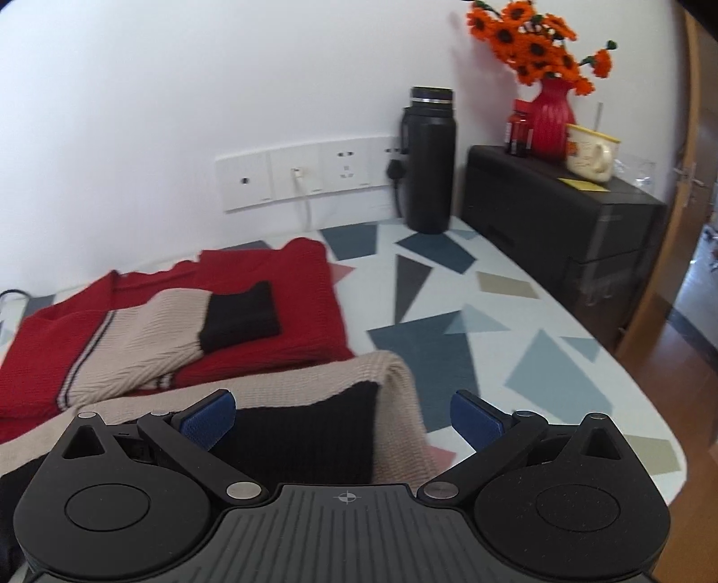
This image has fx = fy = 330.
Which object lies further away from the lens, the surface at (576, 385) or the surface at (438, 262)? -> surface at (438, 262)
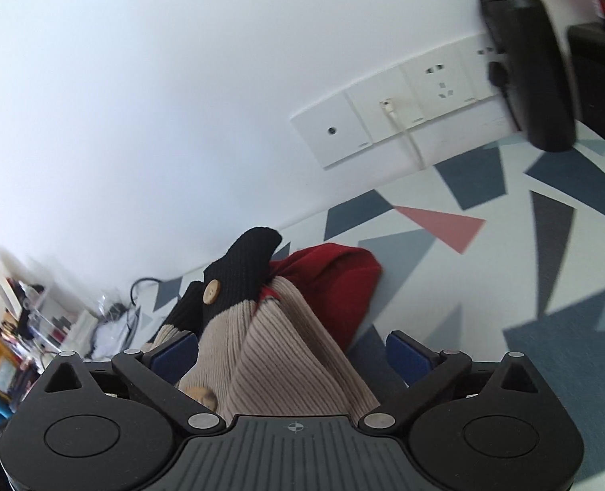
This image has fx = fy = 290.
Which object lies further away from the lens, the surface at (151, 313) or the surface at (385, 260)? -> surface at (151, 313)
